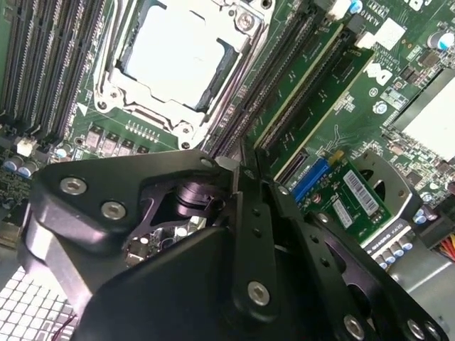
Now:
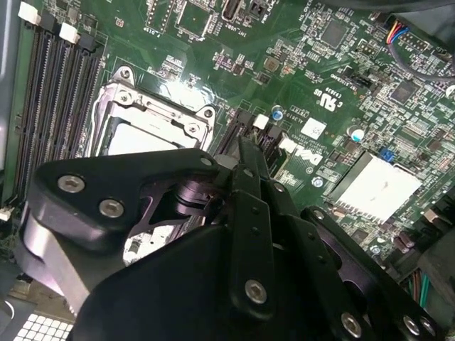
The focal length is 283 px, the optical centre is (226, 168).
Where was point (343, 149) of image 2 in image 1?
[418, 65]
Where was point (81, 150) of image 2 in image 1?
[94, 50]
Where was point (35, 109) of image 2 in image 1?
out of view
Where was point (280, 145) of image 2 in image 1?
[358, 45]
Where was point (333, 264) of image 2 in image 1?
on the gripper
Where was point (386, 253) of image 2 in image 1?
[436, 202]
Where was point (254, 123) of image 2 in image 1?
[330, 11]
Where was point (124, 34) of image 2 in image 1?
out of view
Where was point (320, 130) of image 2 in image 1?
[397, 37]
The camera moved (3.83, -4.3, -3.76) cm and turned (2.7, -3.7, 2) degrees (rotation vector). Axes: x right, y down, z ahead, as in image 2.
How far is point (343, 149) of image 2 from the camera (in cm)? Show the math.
Same point in image 1: (418, 65)
Lens distortion: small
With the camera's turn undone = (418, 65) rotated by (-2.7, 3.7, -2) degrees = (439, 68)
Parallax in x = 439 - 343 = 96 px
Pixels from centre = 439 - 226 = 213 px
Depth = (focal length · move right - pixels from centre · move ahead) / parallax = (283 · 3.83 - 213 · (-3.76)) / 96 = (1083.89 - (-800.88)) / 96 = 1884.77 / 96 = 19.6 cm
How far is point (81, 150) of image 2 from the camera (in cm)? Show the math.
Same point in image 1: (94, 50)
Lens distortion: small
With the camera's turn undone = (94, 50) rotated by (-2.7, 3.7, -2) degrees = (114, 72)
Parallax in y = 72 - 150 = -78 px
Pixels from centre = 72 - 168 = -96 px
Depth = (focal length · move down - pixels from centre · move ahead) / parallax = (283 · (-4.3) - (-96) · (-3.76)) / (-78) = (-1216.9 - 360.96) / (-78) = -1577.86 / (-78) = 20.2 cm
